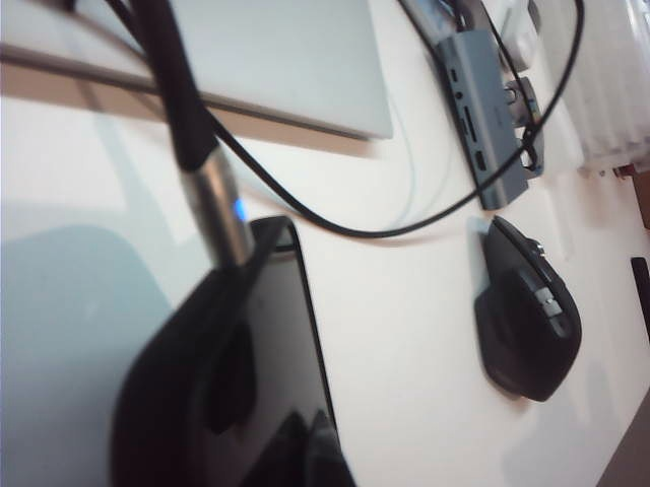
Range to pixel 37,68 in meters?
0.119
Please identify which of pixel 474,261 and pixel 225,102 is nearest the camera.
pixel 225,102
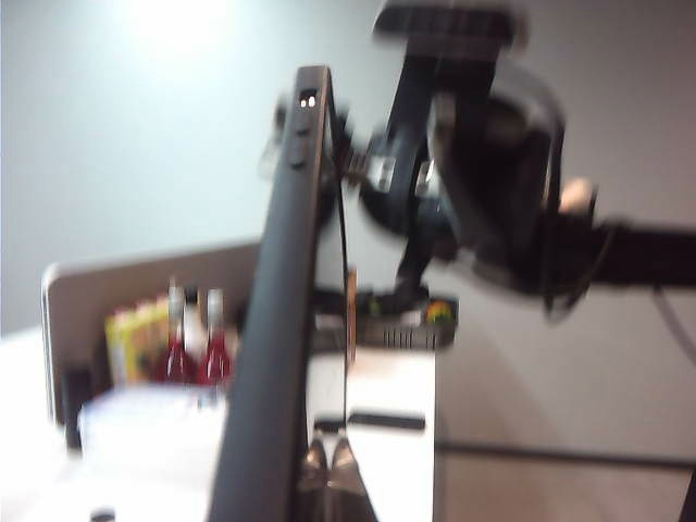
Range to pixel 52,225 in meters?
2.195
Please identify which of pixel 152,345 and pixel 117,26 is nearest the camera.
pixel 152,345
